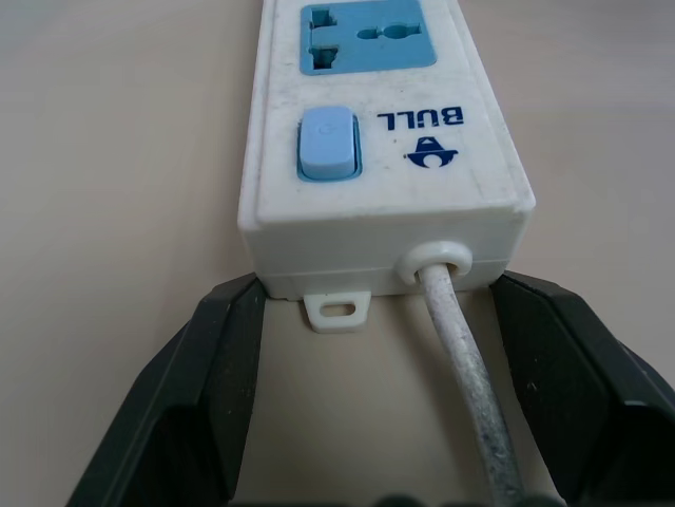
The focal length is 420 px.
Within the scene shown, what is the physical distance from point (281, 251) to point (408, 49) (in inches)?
2.49

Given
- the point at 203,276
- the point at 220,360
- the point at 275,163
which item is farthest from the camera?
the point at 203,276

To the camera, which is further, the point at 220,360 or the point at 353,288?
the point at 353,288

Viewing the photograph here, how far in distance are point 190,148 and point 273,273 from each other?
70 millimetres

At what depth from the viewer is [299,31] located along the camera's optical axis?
0.377 feet

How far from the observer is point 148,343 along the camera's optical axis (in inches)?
4.05

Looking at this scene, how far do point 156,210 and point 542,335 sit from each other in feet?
0.357

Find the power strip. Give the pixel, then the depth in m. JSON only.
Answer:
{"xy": [386, 157], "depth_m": 0.087}

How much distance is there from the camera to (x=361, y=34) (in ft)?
0.369

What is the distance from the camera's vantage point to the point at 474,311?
0.333 feet

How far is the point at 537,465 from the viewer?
0.269 ft

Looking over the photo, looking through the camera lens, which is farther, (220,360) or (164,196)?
(164,196)

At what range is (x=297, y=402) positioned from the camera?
0.304 ft

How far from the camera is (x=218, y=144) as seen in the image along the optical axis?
0.458 ft

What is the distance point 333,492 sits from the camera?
0.083 meters

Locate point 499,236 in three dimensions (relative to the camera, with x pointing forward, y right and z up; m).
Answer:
(0.084, 0.033, 0.004)

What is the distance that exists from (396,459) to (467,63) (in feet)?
0.307

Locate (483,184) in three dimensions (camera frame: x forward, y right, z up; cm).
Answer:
(8.1, 2.9, 1.4)
